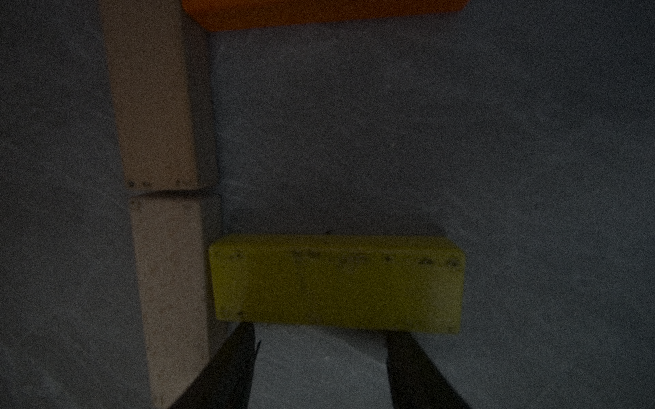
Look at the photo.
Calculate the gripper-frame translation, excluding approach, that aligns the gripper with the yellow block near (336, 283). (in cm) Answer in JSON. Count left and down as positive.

{"left_cm": -0.5, "down_cm": -2.8}

